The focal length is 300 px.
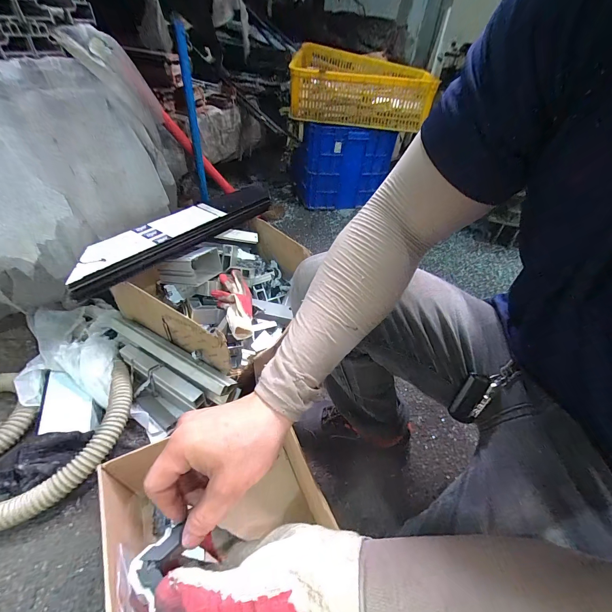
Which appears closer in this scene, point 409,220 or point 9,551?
point 409,220

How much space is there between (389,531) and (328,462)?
0.170 metres

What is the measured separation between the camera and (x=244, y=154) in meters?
1.500

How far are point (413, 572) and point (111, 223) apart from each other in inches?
35.50

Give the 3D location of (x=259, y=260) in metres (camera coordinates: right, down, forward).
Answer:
(-0.153, -0.151, 0.989)

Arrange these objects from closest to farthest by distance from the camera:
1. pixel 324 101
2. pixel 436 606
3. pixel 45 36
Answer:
pixel 436 606 < pixel 45 36 < pixel 324 101

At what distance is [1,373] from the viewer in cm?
74.6

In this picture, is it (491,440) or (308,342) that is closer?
(308,342)

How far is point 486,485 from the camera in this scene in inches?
13.54

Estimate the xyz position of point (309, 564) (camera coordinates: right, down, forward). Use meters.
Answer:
(0.002, 0.206, 0.239)

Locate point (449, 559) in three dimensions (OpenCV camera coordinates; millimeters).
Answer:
(120, 212, 252)

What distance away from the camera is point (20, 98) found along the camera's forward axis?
564 mm

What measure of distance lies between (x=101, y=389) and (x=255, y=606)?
641 mm

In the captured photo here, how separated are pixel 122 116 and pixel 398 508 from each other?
1096 mm

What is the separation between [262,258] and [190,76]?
2.169 ft

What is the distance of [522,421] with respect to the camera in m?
0.367

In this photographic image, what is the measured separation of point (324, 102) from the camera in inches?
51.83

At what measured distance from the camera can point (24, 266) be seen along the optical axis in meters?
0.623

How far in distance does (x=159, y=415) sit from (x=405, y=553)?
0.606 m

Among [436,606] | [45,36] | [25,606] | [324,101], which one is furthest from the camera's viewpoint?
[324,101]

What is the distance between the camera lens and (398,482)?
2.189 feet

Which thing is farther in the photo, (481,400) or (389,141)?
(389,141)

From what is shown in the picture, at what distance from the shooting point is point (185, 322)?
2.161ft
